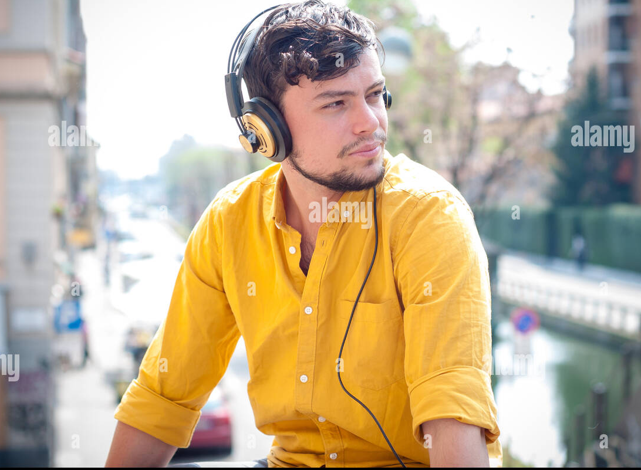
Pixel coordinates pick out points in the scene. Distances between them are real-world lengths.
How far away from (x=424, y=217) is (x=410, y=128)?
21.5 ft

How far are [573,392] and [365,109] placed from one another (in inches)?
377

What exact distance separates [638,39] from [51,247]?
15526mm

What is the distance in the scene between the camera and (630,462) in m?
6.96

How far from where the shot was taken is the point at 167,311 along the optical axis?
44.9 inches

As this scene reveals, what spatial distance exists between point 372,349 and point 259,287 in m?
0.24

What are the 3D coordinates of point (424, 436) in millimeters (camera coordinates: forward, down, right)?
(844, 268, 137)

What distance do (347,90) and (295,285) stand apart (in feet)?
1.04

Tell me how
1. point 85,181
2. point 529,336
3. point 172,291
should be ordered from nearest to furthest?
1. point 172,291
2. point 529,336
3. point 85,181

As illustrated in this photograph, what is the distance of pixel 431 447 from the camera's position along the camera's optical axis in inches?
32.4

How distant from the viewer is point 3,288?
8.23m

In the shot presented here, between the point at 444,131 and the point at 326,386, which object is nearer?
the point at 326,386

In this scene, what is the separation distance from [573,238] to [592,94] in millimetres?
3655

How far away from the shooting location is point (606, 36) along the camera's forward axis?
1721 centimetres

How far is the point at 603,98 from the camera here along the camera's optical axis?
1613cm

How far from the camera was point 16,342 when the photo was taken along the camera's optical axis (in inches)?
327

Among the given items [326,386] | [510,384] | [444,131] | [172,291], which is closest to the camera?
[326,386]

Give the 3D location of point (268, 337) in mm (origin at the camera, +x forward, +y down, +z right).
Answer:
(1006, 160, -81)

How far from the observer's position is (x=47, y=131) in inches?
325

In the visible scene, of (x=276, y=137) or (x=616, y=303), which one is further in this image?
(x=616, y=303)

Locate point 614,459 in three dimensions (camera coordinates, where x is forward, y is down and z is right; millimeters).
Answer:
(5514, 1965, 2567)

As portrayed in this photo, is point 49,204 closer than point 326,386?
No

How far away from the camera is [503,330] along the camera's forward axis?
11.7 meters
